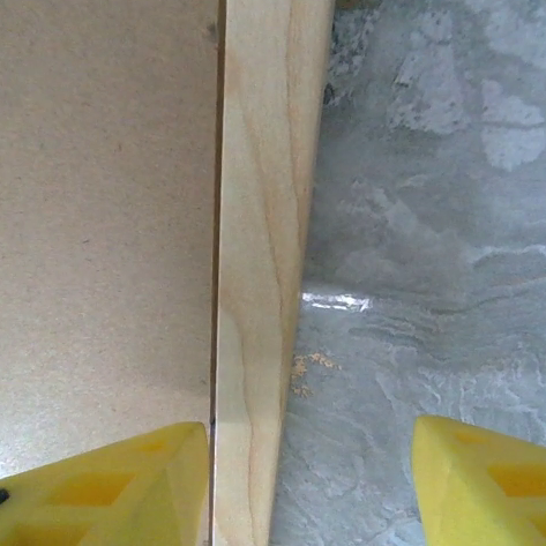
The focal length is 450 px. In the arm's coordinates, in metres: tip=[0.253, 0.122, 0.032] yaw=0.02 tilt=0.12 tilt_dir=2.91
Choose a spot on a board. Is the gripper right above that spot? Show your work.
Board: at (73, 200)
Where the gripper would land: (318, 377)
Gap right in the picture ≈ -0.045 m
Gap up in the picture ≈ 0.049 m
Picture right, in the arm's axes = (cos(yaw), sin(yaw)) = (cos(0.02), sin(0.02)) = (1.000, 0.020)
Picture up, in the arm's axes = (-sin(yaw), cos(yaw)) = (-0.020, 1.000)
Move = gap right · picture right + gap up · picture up = -0.045 · (1.000, 0.020) + 0.049 · (-0.020, 1.000) = (-0.046, 0.048) m
Target = tip + move = (0.253, 0.122) + (-0.046, 0.048) = (0.207, 0.170) m
Length of the move = √((-0.046)² + 0.048²) = 0.066 m
Lined up (within 0.02 m)? 0.066 ≥ 0.02, so no
